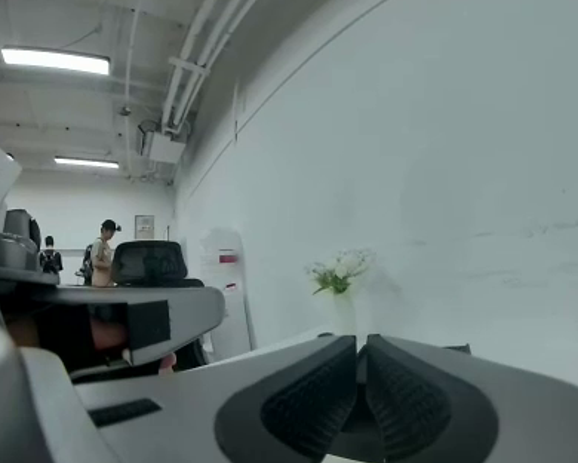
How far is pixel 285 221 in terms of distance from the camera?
113.8 centimetres

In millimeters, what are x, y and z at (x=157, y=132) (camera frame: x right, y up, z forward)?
(-1730, 1212, 2736)

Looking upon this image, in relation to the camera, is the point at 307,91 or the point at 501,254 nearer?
the point at 501,254

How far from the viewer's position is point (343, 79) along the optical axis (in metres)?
0.838

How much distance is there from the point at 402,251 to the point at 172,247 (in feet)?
3.055

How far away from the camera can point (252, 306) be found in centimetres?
146.5

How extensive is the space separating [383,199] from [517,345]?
56.7 cm

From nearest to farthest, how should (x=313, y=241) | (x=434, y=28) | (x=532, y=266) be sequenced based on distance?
(x=532, y=266), (x=434, y=28), (x=313, y=241)

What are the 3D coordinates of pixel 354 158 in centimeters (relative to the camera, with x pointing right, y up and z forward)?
(23.0, 27.0, 76.8)

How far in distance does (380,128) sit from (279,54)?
1.161 m

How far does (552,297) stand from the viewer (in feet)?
0.858

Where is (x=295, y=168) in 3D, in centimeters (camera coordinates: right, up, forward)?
(2.5, 30.4, 108.1)

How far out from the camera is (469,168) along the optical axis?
435 mm

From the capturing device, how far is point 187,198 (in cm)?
333.0

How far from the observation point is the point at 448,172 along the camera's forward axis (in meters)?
0.484

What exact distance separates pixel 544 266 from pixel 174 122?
3164 millimetres

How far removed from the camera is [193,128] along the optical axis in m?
3.223

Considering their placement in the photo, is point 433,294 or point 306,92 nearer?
point 433,294

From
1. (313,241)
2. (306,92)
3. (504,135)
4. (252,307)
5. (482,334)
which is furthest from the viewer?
(252,307)

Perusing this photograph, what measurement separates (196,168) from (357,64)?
2.578m

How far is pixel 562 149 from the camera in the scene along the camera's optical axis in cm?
23.8

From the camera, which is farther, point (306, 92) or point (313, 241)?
point (306, 92)

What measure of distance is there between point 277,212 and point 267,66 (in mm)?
1140
